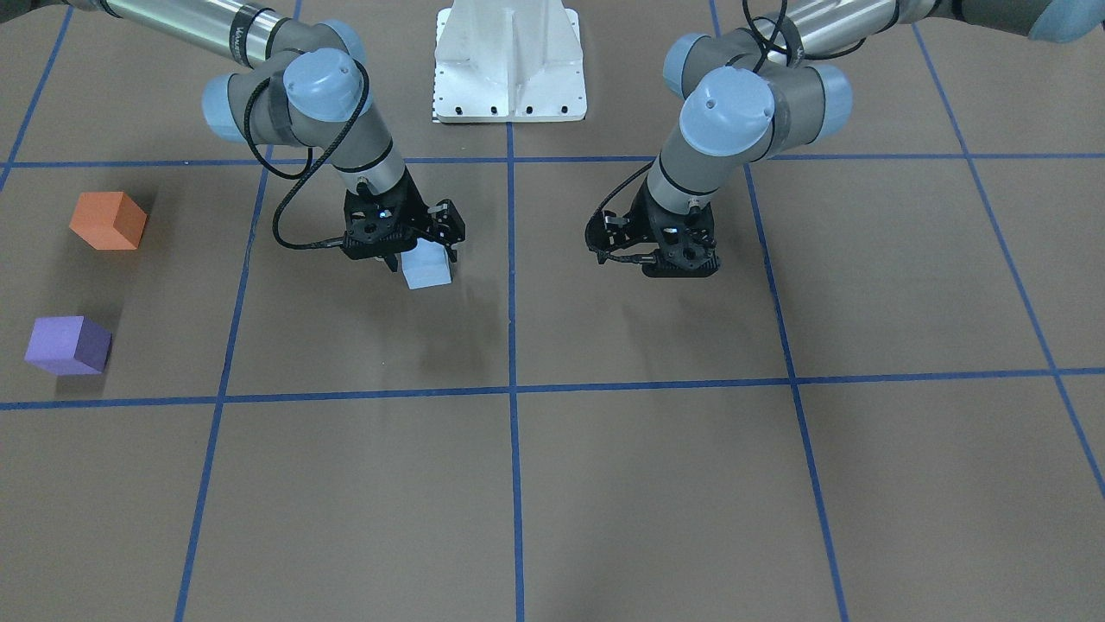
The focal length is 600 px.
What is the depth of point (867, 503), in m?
0.791
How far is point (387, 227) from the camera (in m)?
0.681
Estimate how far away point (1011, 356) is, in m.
0.891
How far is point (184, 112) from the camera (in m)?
1.010
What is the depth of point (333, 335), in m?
0.854
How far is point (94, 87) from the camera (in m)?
1.016
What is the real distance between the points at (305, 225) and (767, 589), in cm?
82.9
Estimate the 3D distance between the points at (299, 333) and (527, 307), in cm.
32.9
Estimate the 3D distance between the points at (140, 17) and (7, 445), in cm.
57.1
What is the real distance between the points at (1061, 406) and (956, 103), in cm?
57.9
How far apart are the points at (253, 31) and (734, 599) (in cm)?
90.9
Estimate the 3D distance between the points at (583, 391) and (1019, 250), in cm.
76.1
